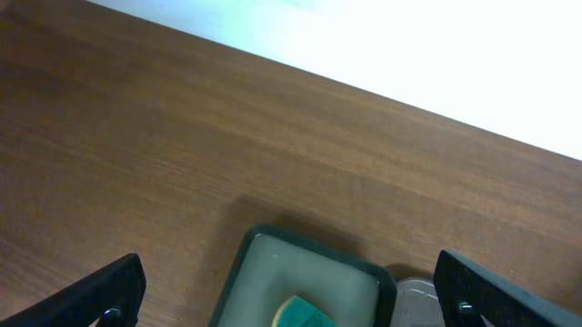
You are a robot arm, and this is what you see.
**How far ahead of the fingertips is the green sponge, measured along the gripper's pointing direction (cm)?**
15.1 centimeters.

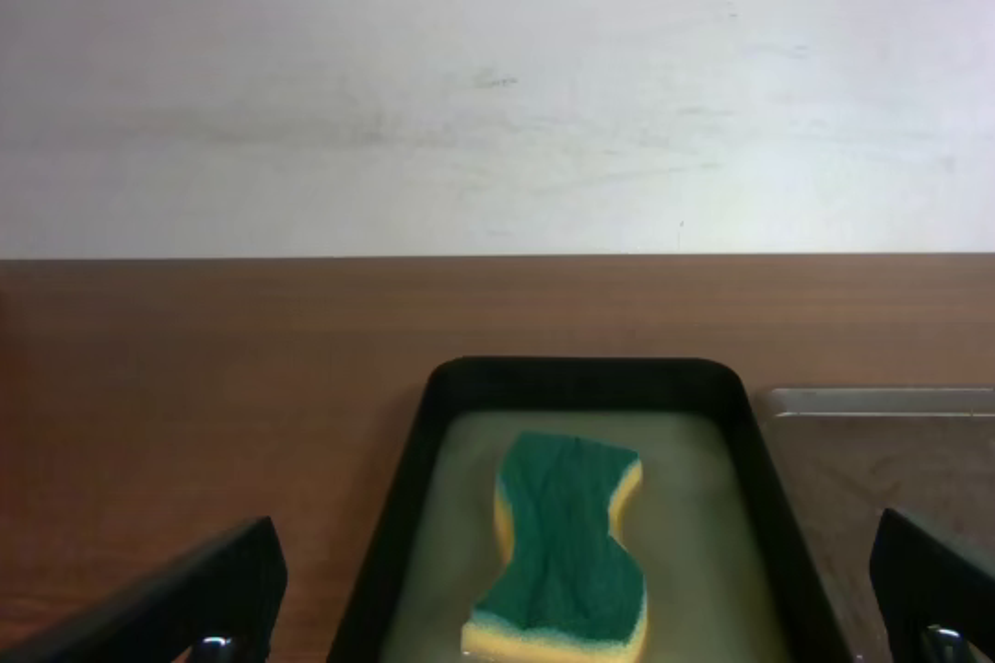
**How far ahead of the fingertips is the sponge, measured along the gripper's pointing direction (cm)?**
9.1 centimeters.

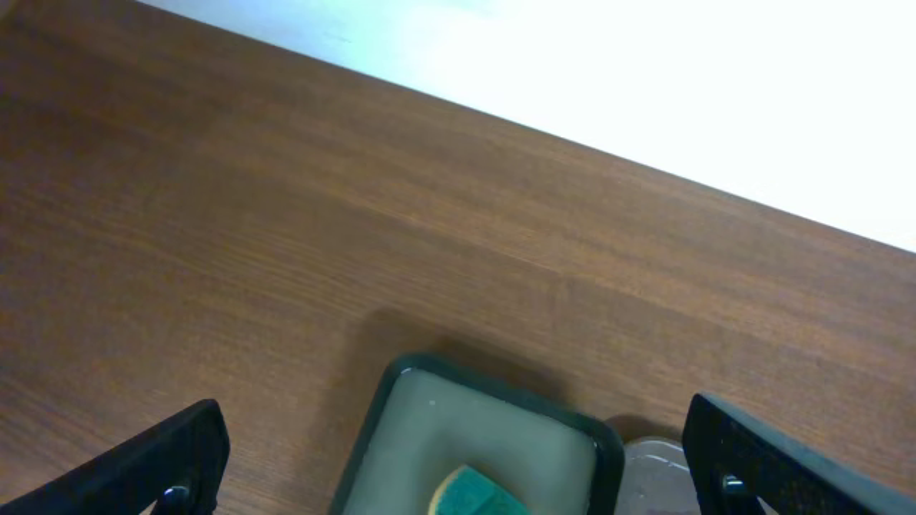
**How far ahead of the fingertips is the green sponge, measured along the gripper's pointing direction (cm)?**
15.1 centimeters.

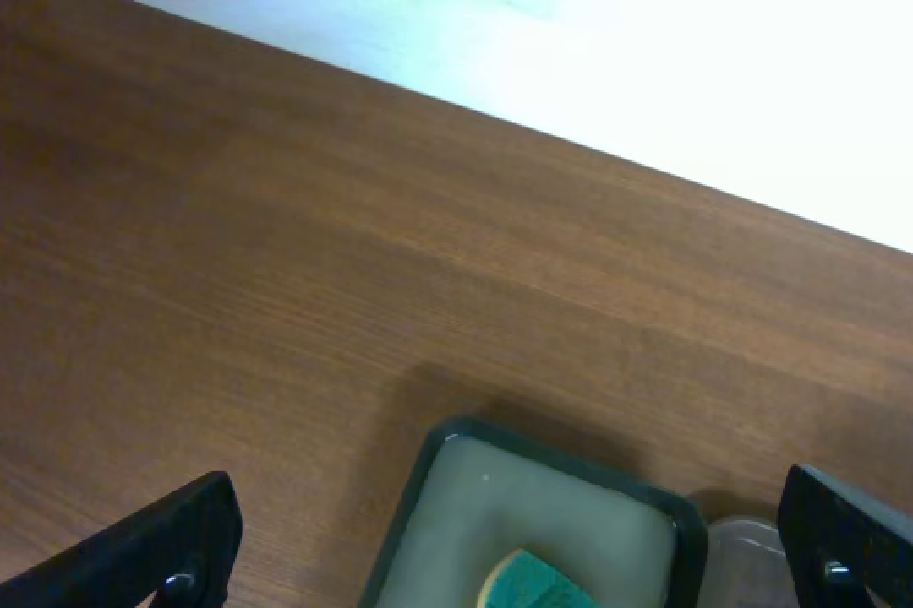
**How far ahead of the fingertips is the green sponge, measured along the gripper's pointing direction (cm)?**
15.0 centimeters.

